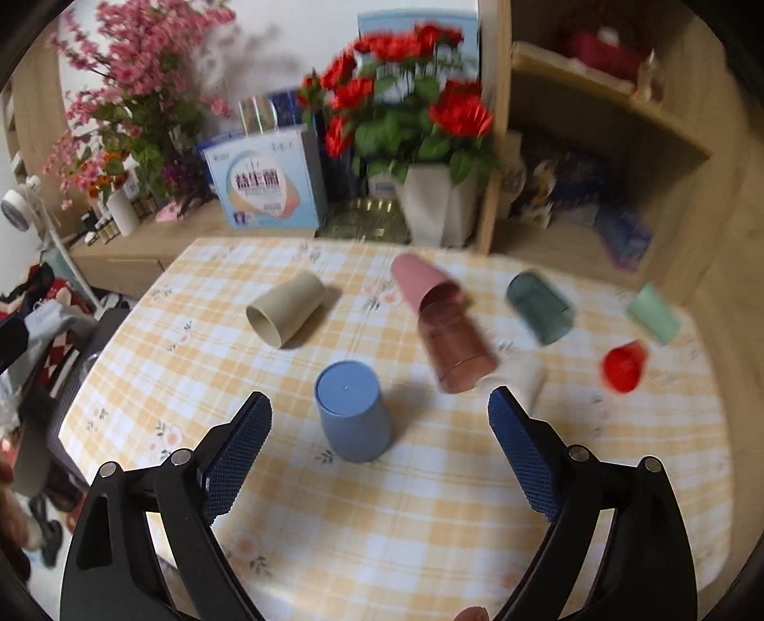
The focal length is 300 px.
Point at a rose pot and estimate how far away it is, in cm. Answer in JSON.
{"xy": [437, 206], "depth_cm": 46.4}
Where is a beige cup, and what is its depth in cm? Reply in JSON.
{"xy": [285, 309], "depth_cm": 36.0}
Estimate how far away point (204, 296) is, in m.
0.479
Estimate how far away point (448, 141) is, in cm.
34.2
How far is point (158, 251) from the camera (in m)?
0.704
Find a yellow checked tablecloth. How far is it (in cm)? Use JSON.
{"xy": [363, 516], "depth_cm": 24.1}
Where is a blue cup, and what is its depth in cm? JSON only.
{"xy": [352, 411], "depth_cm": 21.5}
